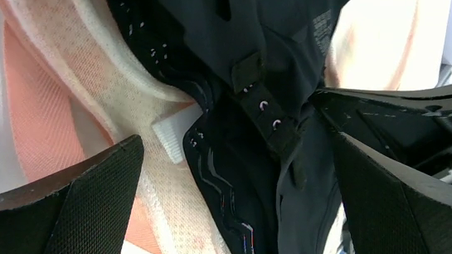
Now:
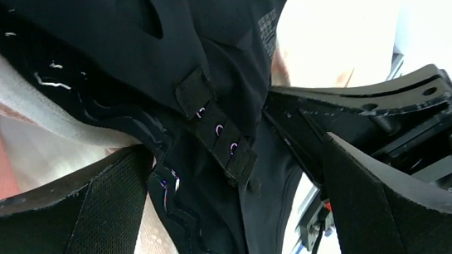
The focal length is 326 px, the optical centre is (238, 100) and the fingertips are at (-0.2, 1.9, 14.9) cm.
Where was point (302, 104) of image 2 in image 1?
[363, 105]
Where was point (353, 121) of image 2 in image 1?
[415, 122]
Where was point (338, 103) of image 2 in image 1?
[401, 104]
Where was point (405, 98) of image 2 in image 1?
out of view
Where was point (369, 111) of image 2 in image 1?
[433, 112]
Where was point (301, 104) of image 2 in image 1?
[362, 105]
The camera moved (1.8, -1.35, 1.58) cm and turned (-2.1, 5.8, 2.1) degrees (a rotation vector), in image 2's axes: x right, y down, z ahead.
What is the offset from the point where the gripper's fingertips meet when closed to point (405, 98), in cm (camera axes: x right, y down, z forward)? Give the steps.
Same point in image 1: out of view, so can't triangulate
Depth ≈ 19.1 cm
Right of the camera = (x - centre x) * depth / focal length = (405 - 238) * 19.1 / 326 = 9.8 cm
Down from the camera = (y - centre y) * depth / focal length = (98 - 100) * 19.1 / 326 = -0.1 cm
Offset = (right, down, depth) - fingertips = (9.8, -0.1, 19.1) - (-0.2, 1.9, 14.9) = (10.0, -2.0, 4.2) cm
Is that point where the fingertips would close? no
